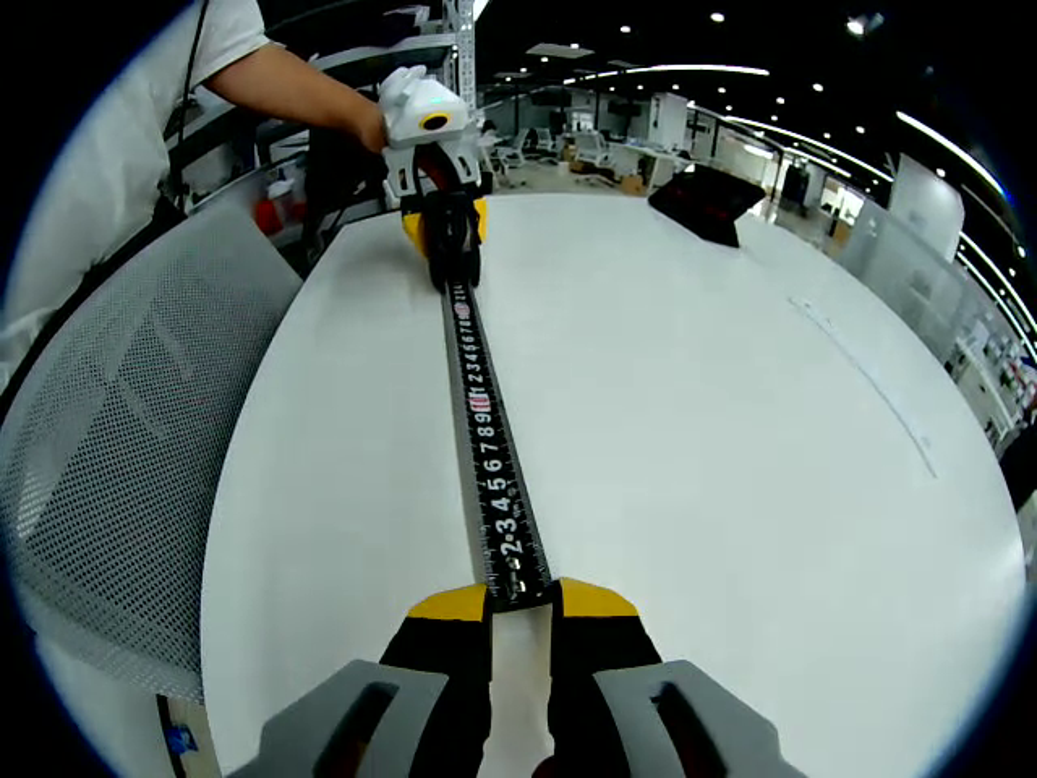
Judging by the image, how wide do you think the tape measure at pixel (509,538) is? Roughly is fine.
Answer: Approx. 1 in.
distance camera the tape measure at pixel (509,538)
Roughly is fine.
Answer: Approx. 5 in.
